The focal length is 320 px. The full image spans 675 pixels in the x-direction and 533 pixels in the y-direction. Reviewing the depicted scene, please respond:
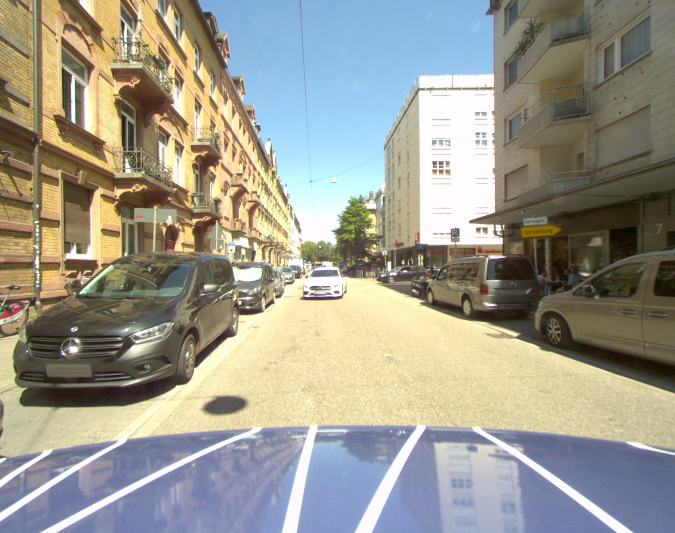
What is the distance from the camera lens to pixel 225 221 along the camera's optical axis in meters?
22.4

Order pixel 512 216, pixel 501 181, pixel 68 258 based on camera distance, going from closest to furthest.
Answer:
1. pixel 68 258
2. pixel 512 216
3. pixel 501 181

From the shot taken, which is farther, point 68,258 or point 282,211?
point 282,211

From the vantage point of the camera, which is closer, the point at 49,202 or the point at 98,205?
the point at 49,202

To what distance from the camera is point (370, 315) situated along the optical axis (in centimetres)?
1069

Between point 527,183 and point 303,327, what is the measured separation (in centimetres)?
1247

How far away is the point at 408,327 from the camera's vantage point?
28.6ft

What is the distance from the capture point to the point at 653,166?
31.1 ft

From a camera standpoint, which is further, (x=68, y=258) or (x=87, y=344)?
(x=68, y=258)

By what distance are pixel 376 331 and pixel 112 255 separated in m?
8.65

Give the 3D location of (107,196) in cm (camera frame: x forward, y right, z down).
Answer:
(941, -724, -218)

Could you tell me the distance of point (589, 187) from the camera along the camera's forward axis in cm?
1121

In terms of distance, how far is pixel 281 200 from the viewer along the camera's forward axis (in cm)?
5854

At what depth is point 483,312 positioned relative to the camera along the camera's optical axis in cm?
881

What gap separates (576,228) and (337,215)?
42.9 m

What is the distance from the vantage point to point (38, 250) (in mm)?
7054

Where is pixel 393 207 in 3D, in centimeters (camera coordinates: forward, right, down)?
(4104, 690, -754)

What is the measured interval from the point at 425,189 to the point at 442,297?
2058 cm

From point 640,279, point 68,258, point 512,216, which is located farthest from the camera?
point 512,216

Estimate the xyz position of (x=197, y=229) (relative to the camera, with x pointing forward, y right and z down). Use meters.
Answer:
(17.40, -8.01, -2.09)

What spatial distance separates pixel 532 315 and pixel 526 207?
5435mm

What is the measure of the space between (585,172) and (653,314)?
8623 millimetres

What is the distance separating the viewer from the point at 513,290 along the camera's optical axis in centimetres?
848
